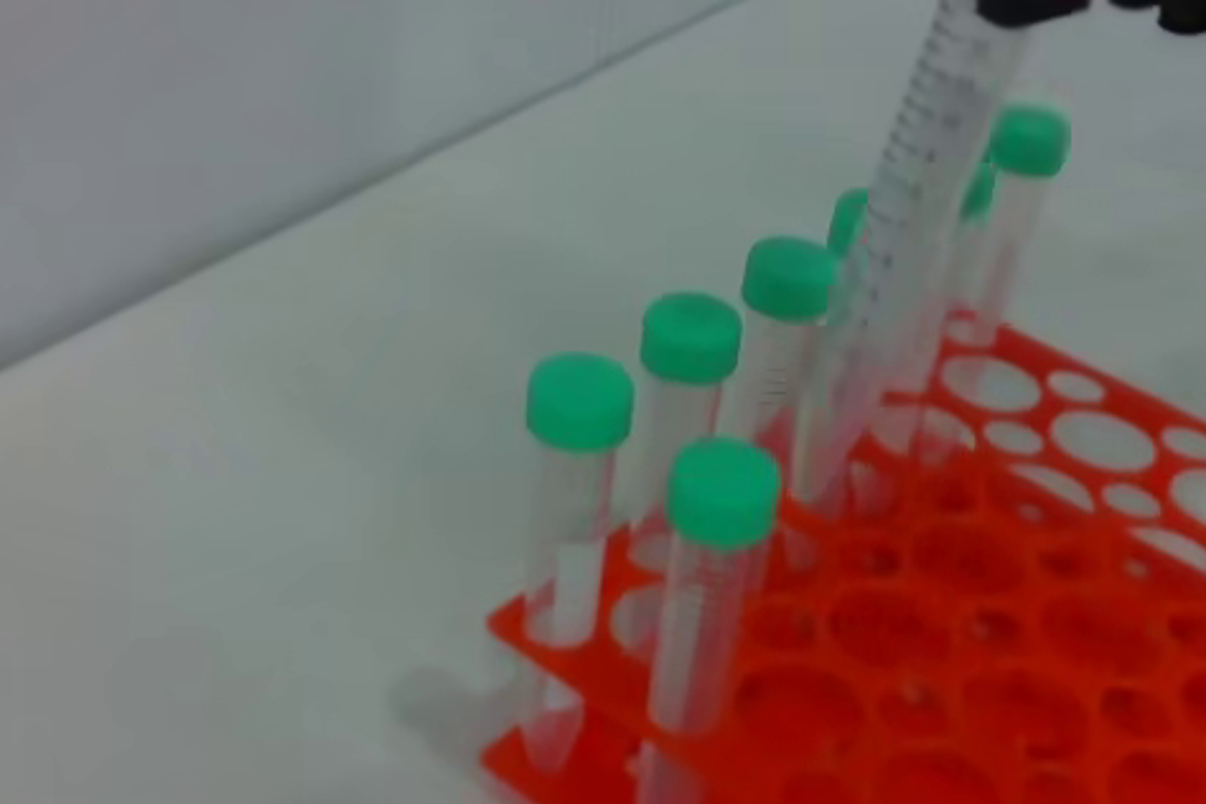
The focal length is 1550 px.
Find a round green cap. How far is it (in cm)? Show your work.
Position in the image: (723, 482)
Edges: (725, 438), (725, 548)
Size in pixels = 548 − 438 = 110 px
Actual size ≈ 2.0 cm
Depth = focal length × actual size ÷ size in pixels = 1550 × 2.0 ÷ 110 = 28.2 cm
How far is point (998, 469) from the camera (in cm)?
42.2
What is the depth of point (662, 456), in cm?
33.3
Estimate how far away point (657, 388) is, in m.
0.319
